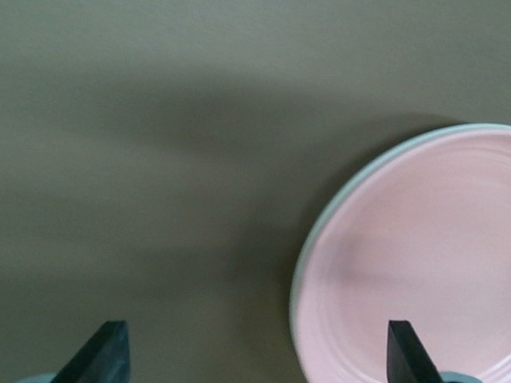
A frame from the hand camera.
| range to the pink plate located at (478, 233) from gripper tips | 16.5 centimeters |
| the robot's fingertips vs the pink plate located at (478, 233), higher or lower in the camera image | lower |
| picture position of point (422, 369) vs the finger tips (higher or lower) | lower |
